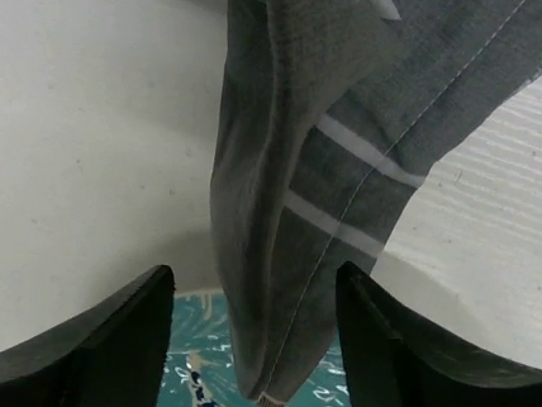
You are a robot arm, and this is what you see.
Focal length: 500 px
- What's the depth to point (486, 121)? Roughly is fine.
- 17 cm
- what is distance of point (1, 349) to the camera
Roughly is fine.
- 27 cm
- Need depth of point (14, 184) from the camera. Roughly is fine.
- 23 cm
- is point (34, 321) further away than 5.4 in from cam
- yes
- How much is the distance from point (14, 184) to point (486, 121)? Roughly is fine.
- 20 cm
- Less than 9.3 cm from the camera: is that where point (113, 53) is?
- no
